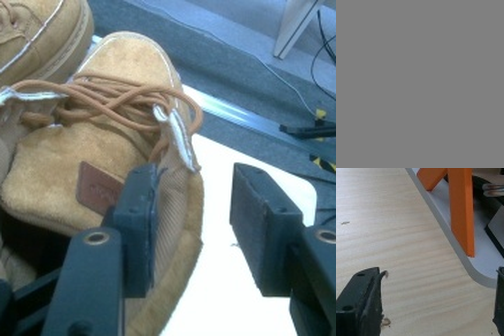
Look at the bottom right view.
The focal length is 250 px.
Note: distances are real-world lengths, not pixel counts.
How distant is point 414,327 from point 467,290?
60mm

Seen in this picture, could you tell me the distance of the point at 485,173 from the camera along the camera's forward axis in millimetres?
312

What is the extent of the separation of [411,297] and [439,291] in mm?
25

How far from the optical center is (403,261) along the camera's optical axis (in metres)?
0.23

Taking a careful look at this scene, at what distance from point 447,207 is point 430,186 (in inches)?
1.19

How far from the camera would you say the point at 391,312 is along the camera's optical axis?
18.9 cm

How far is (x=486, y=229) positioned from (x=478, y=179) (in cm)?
5.2

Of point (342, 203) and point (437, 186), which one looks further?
point (437, 186)

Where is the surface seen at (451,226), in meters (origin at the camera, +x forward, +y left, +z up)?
(0.245, -0.031, 0.025)

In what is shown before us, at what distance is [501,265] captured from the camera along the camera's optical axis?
0.746 ft

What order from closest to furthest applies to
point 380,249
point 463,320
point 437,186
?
point 463,320, point 380,249, point 437,186

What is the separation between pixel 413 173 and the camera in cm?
32.5

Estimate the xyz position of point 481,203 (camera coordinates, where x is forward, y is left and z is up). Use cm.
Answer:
(29.6, -7.2, 5.7)

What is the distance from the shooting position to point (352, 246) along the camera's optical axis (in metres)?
0.23

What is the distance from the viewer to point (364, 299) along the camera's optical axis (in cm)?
7.8

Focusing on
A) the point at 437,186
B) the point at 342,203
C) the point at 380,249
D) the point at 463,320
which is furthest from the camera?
the point at 437,186

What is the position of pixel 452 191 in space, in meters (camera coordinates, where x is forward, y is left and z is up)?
(0.235, -0.030, 0.055)

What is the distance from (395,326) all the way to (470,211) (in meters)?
0.12

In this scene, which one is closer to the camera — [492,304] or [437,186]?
[492,304]

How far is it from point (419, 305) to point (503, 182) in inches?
5.77

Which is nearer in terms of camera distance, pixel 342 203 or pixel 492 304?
pixel 492 304

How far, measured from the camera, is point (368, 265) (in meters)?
0.22

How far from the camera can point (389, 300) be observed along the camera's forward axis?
0.644 ft
